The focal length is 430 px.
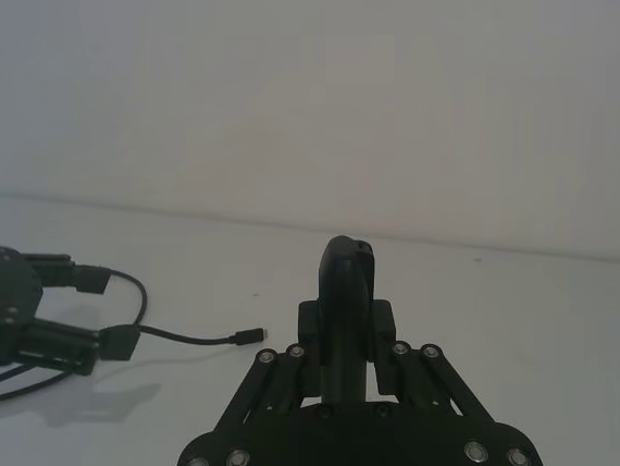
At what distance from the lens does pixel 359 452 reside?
0.100 meters

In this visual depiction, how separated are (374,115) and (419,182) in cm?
10.8

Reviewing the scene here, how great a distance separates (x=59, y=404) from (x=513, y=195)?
54.8cm

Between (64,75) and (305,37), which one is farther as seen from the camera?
(64,75)

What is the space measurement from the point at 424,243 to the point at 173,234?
0.348 meters

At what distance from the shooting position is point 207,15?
515 millimetres

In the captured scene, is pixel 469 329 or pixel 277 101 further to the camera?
pixel 277 101

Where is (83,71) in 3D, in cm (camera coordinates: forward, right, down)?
(58.7, -30.9, -22.0)

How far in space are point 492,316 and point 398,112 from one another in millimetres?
265

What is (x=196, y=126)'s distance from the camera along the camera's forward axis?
1.943 ft

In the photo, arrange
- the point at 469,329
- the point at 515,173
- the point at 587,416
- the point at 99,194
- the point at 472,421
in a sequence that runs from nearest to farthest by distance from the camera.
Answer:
the point at 472,421 < the point at 587,416 < the point at 469,329 < the point at 515,173 < the point at 99,194

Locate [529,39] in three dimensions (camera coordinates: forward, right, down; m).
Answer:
(0.452, 0.240, -0.212)

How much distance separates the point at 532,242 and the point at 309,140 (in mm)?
335

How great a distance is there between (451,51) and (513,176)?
17.8cm

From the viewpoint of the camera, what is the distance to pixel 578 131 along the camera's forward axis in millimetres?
490

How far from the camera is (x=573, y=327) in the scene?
0.454 metres

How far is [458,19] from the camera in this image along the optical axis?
0.457 meters

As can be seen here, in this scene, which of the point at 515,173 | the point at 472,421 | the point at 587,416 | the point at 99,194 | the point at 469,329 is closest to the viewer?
the point at 472,421

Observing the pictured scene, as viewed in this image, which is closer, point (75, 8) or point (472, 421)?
point (472, 421)

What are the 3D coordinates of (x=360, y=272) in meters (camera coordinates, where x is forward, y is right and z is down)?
(0.152, 0.018, 0.014)

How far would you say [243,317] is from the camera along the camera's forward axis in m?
0.462

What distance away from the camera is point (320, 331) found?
0.505 ft

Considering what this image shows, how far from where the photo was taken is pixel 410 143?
21.33 inches
